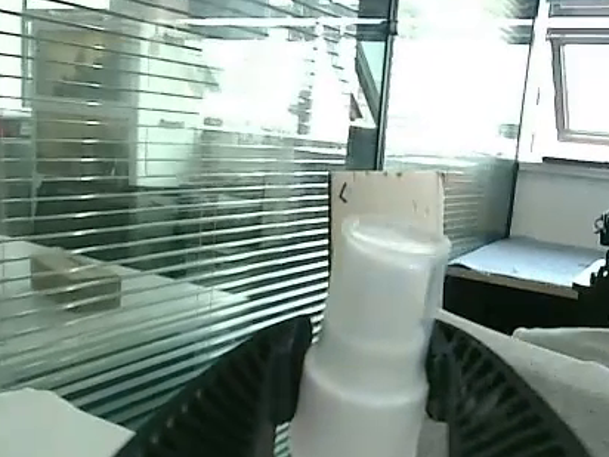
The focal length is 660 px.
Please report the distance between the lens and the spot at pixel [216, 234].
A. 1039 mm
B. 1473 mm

A.

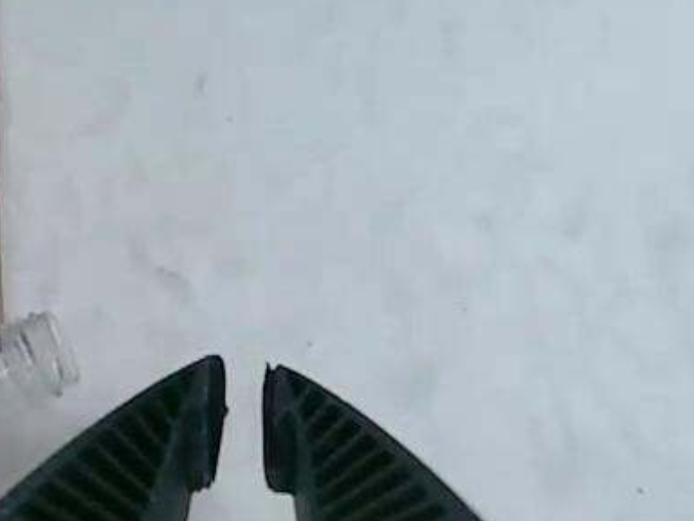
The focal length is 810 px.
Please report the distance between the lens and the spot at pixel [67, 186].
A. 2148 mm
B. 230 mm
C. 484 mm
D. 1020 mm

B.

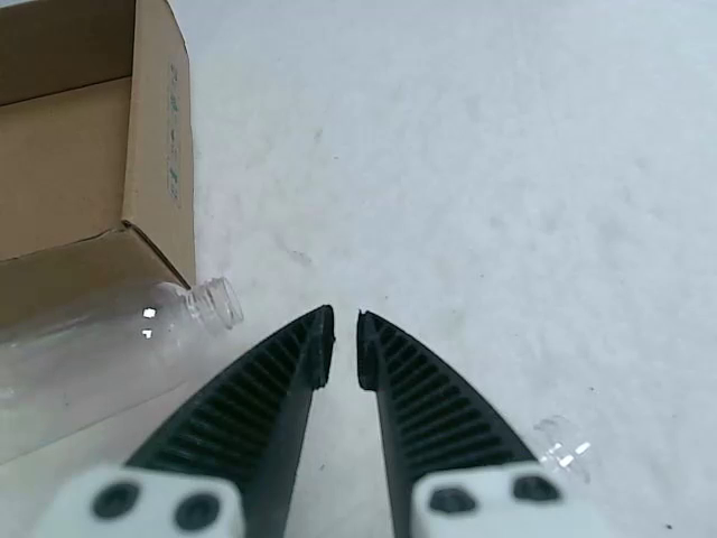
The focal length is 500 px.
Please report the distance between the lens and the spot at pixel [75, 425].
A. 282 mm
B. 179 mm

B.

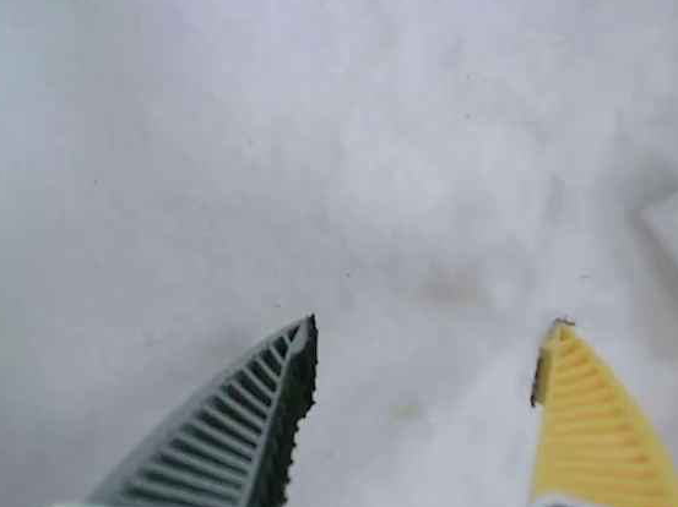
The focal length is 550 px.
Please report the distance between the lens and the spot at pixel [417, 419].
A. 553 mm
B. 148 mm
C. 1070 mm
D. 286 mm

B.

